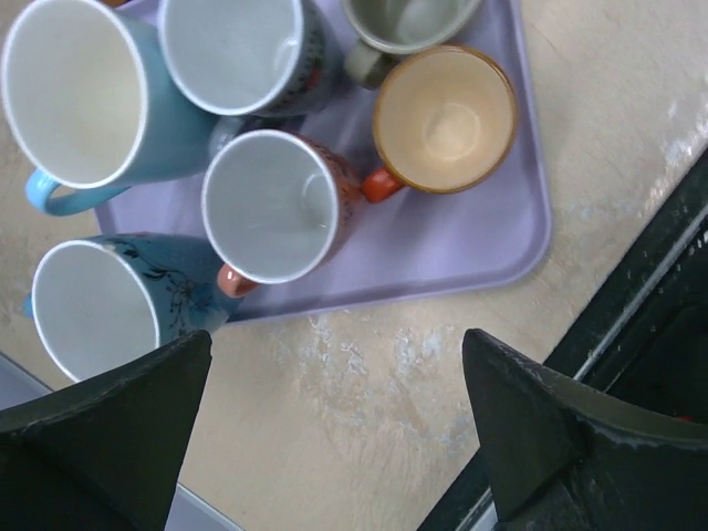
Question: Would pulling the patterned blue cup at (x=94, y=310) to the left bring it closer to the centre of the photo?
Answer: no

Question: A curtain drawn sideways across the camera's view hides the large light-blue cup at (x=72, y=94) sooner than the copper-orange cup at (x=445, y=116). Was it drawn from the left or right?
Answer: left

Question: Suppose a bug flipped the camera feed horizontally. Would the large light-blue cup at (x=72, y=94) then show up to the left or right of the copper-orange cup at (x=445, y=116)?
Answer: right

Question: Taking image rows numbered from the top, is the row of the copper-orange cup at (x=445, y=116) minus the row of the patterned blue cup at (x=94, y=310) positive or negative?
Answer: negative

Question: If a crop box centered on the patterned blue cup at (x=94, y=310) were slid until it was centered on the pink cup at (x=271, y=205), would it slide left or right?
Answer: right

